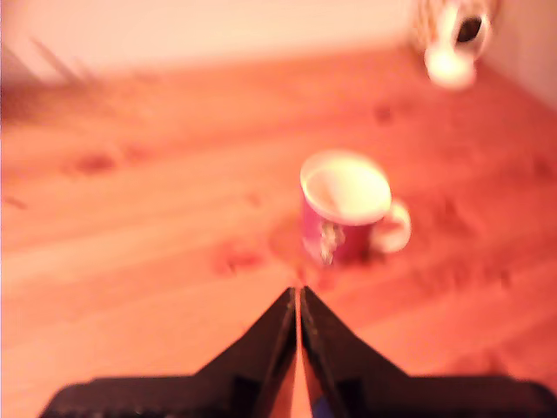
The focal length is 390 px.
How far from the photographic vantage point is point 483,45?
0.65m

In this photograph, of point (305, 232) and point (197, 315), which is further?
point (305, 232)

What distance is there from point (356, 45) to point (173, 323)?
634 millimetres

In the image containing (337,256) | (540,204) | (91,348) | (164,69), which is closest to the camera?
(91,348)

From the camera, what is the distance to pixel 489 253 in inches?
16.90

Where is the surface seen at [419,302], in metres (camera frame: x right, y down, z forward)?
(0.134, 0.087, 0.381)

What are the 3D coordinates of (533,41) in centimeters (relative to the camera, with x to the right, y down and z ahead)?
(59.5, -40.3, 92.5)

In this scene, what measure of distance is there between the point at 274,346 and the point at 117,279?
0.32 metres

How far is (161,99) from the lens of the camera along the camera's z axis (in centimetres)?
58.5

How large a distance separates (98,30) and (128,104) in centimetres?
11.4

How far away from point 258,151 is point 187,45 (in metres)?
0.25

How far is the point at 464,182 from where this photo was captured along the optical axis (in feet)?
1.67

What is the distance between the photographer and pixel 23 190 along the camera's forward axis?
1.445ft

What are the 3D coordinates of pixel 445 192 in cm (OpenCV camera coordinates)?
(20.5, -2.4, 49.2)

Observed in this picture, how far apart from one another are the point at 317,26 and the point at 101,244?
1.742 ft

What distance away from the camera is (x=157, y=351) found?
0.33m

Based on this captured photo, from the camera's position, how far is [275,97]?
2.016 feet

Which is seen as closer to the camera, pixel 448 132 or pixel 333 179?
pixel 333 179

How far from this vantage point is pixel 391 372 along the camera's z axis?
7.6 centimetres

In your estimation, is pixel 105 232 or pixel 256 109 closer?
pixel 105 232

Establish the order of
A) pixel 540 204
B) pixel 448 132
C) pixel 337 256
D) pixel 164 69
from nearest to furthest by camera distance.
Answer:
1. pixel 337 256
2. pixel 540 204
3. pixel 448 132
4. pixel 164 69

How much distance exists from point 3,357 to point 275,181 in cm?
31.4

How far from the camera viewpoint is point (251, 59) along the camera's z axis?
27.17 inches
